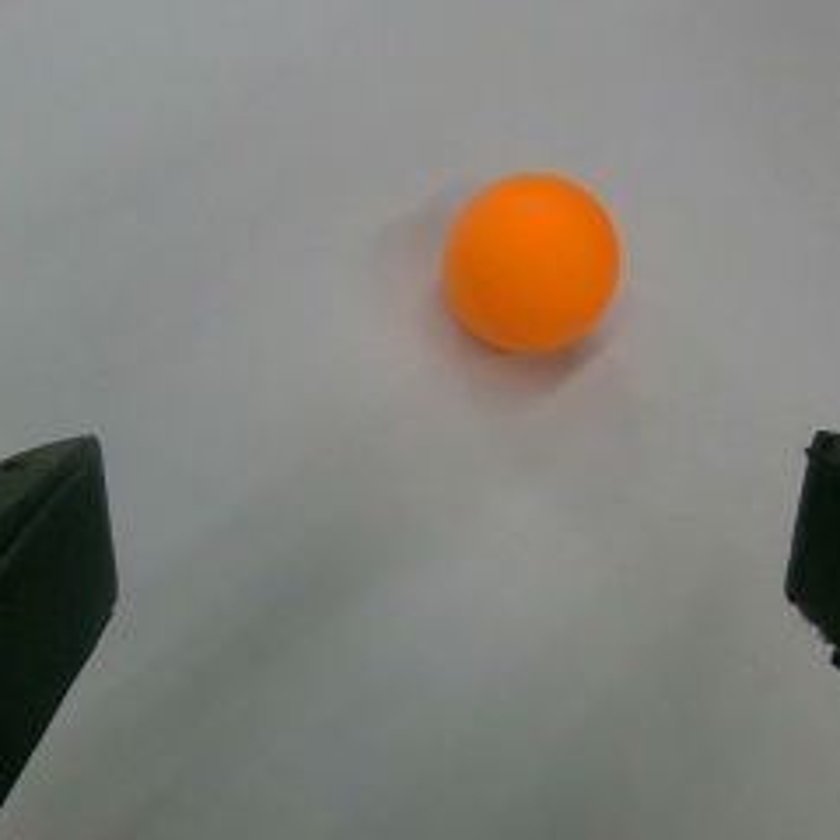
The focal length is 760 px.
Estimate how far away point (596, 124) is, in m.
0.226
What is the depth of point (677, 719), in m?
0.157
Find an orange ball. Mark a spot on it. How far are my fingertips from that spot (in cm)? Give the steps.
Where the fingertips would meet: pixel (439, 470), depth ≈ 11.4 cm
Orange ball: pixel (530, 264), depth ≈ 15.9 cm
Ahead = object depth - fingertip depth = 15.9 - 11.4 = 4.5 cm
Right of the fingertips ≈ 2.3 cm
Down from the fingertips ≈ -4.0 cm
Straight-line distance = √(ahead² + right² + down²) = √(4.5² + 2.3² + (-4.0)²) = 6.4 cm
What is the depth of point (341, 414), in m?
0.173
